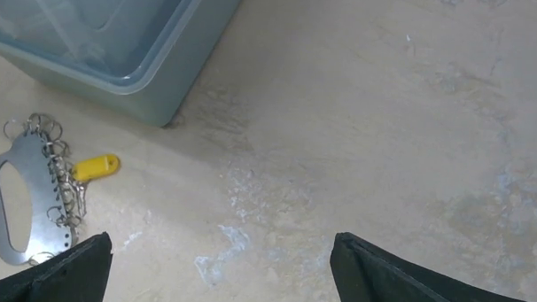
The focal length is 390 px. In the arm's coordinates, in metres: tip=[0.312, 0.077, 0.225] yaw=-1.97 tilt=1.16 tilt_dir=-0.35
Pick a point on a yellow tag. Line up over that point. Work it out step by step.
Yellow tag: pixel (99, 166)
Spot straight below the gripper: (250, 269)
Offset right in the picture ~ -0.153 m
Offset up in the picture ~ 0.103 m
Picture right, in the arm's axes = (cos(yaw), sin(yaw)) = (cos(-1.97), sin(-1.97)) = (-0.389, -0.921)
Picture up, in the arm's axes = (-sin(yaw), cos(yaw)) = (0.921, -0.389)
Move = offset right * picture right + offset up * picture up = -0.153 * (-0.389, -0.921) + 0.103 * (0.921, -0.389) = (0.154, 0.101) m
New position = tip + move = (0.312, 0.077) + (0.154, 0.101) = (0.466, 0.178) m
Distance to move = sqrt(0.154**2 + 0.101**2) = 0.184 m
Lined up before moving (within 0.02 m)? 0.184 >= 0.02, so no
